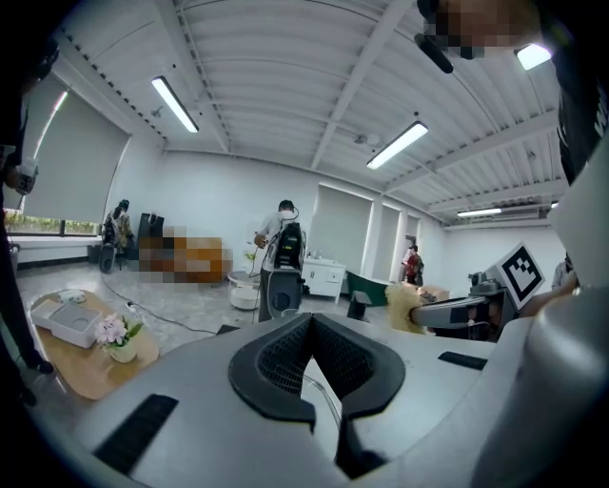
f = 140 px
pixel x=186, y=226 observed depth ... 255.4 cm
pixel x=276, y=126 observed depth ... 201.5 cm
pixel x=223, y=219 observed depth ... 274.9 cm
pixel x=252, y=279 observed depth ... 184.8 cm
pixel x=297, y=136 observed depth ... 222.6 cm
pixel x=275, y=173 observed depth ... 297.8 cm
